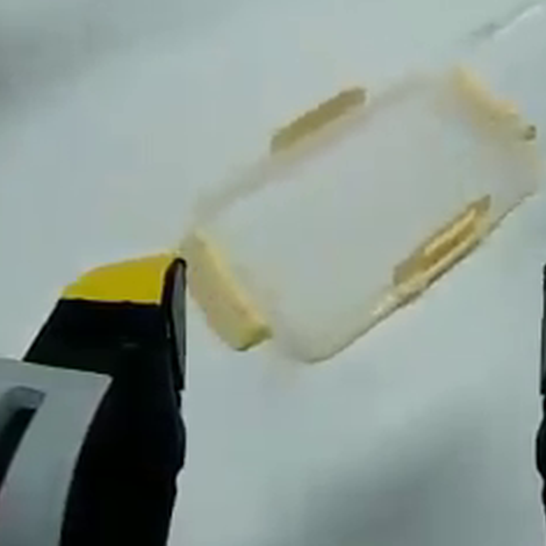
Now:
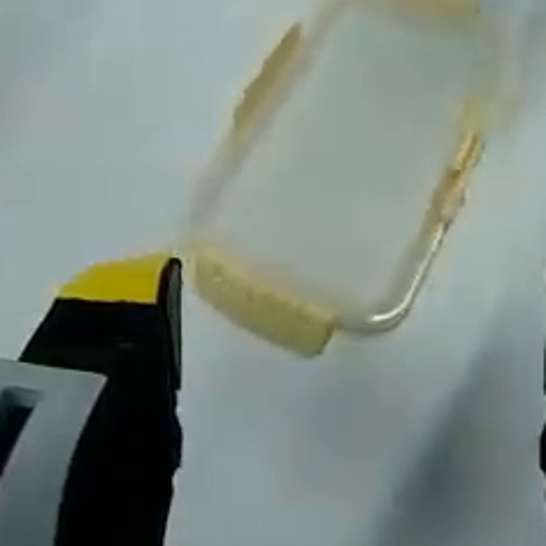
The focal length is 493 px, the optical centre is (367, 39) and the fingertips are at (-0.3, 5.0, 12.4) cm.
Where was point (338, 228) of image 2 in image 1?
[311, 263]
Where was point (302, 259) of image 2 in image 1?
[270, 275]
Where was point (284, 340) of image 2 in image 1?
[222, 328]
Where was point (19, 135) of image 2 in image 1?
[102, 91]
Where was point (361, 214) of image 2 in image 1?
[335, 261]
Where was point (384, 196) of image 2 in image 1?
[360, 255]
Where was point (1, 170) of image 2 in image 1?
[74, 112]
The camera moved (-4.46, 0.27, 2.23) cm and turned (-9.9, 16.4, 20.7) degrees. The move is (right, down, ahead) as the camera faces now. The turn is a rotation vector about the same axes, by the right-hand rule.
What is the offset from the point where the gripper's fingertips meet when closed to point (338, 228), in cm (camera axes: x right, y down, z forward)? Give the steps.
Match in image 1: (311, 263)
Lens distortion: large, but it mostly cancels out here
Without the rotation = (311, 263) rotated by (9.9, -16.4, -20.7) degrees = (241, 207)
Shift in x = 241 - 338 = -97 px
Pixels from centre = 241 - 367 = -126 px
Depth = (focal length × move right - pixels from centre × move ahead) / shift = (493 × (-4.46) - (-126) × 2.23) / (-97) = (-2198.78 - (-280.98)) / (-97) = -1917.8 / (-97) = 19.8 cm
Right of the camera ≈ -1.3 cm
Down from the camera ≈ 8.0 cm
Offset = (right, down, depth) - fingertips = (-1.3, 8.0, 19.8) - (-0.3, 5.0, 12.4) = (-1.0, 3.0, 7.4) cm
Would closing now pinch that exact spot? no
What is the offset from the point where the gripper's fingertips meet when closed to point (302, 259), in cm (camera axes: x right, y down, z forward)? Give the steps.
Match in image 1: (270, 275)
Lens distortion: large, but it mostly cancels out here
Without the rotation = (270, 275) rotated by (9.9, -16.4, -20.7) degrees = (206, 235)
Shift in x = 206 - 302 = -96 px
Pixels from centre = 206 - 367 = -161 px
Depth = (focal length × move right - pixels from centre × move ahead) / shift = (493 × (-4.46) - (-161) × 2.23) / (-96) = (-2198.78 - (-359.03)) / (-96) = -1839.75 / (-96) = 19.2 cm
Right of the camera ≈ -2.7 cm
Down from the camera ≈ 9.3 cm
Offset = (right, down, depth) - fingertips = (-2.7, 9.3, 19.2) - (-0.3, 5.0, 12.4) = (-2.4, 4.3, 6.8) cm
Would closing now pinch that exact spot? no
